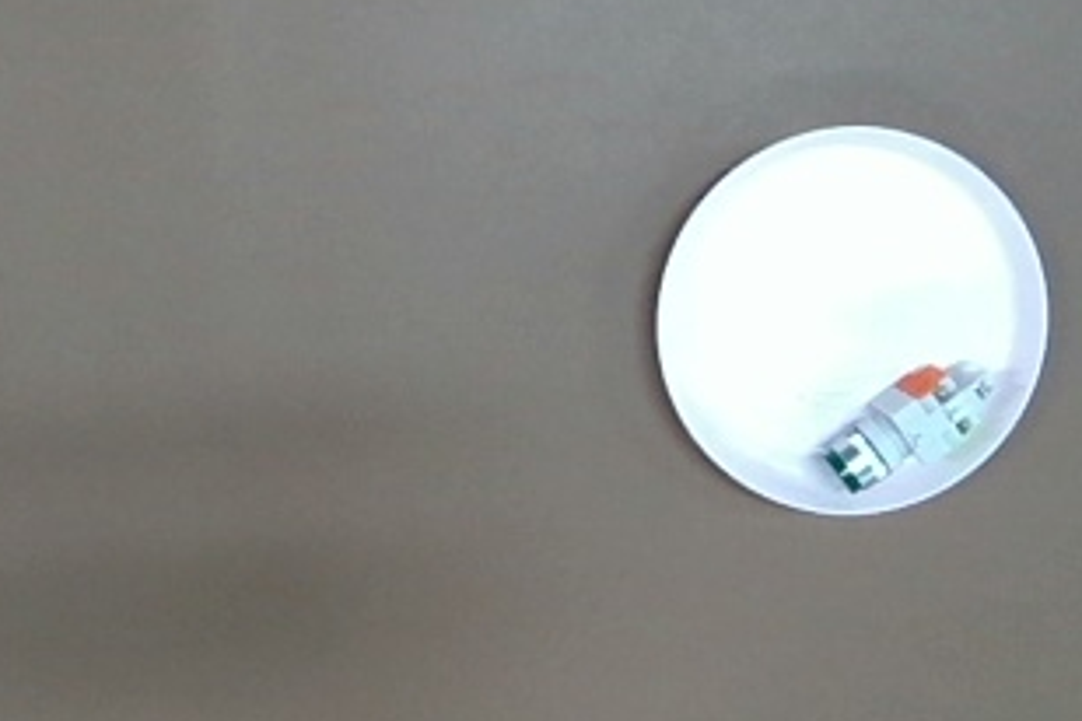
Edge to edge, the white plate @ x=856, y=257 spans 18.2 cm.
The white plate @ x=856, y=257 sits 64.7 cm from the camera.
